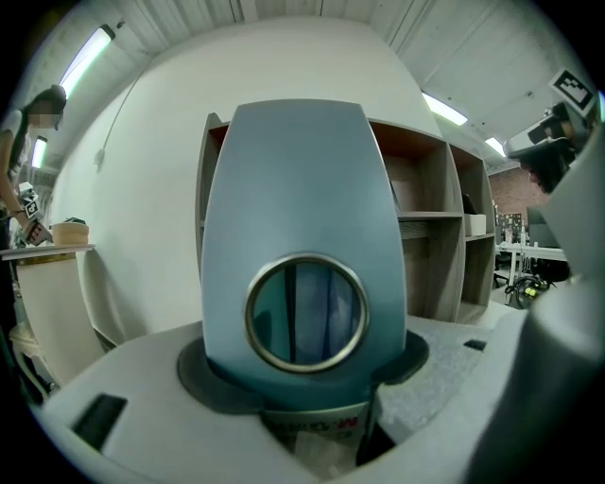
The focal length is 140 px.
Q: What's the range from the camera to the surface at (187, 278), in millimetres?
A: About 360 millimetres.
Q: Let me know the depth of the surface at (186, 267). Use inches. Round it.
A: 14 inches or so.
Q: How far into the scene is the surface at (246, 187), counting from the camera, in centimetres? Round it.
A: The camera is 8 centimetres from the surface at (246, 187).
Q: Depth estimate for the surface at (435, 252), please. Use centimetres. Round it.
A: It's roughly 35 centimetres from the lens.
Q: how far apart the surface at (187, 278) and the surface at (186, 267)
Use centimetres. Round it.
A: Roughly 4 centimetres.
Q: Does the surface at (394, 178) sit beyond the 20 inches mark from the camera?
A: No.
